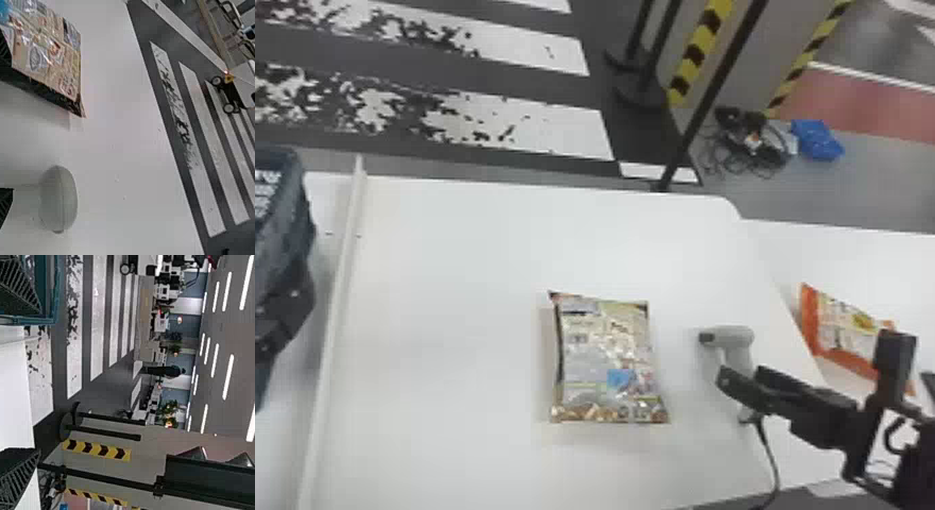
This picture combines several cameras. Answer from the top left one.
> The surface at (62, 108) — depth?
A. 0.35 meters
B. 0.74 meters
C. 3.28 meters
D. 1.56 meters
A
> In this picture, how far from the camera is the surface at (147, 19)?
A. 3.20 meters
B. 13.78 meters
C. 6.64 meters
A
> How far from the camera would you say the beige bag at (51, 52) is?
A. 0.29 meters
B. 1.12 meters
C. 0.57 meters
A
